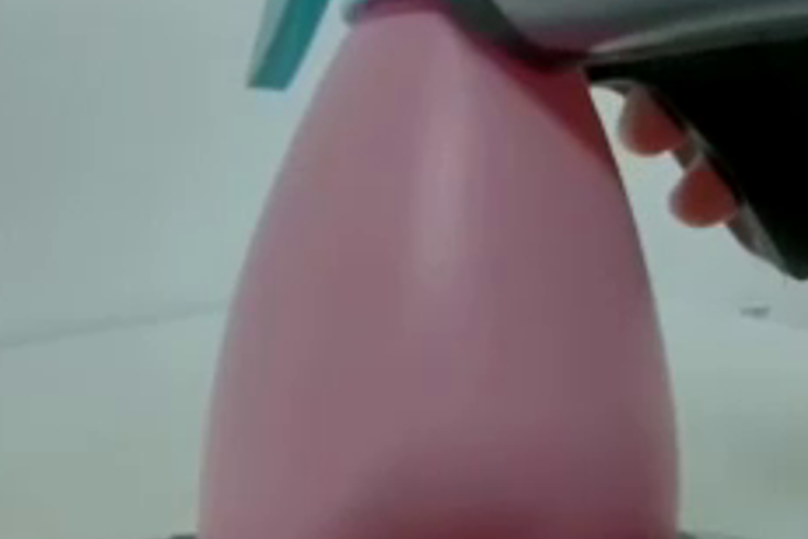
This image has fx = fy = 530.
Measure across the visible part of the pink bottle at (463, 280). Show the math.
Physical span ≈ 6.6 cm
Edges: (245, 270), (650, 290)
Span in the image = √((650 - 245)² + (290 - 270)²) = 405 px
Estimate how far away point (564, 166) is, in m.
0.077
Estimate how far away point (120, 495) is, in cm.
17.9
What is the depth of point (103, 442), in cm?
21.0
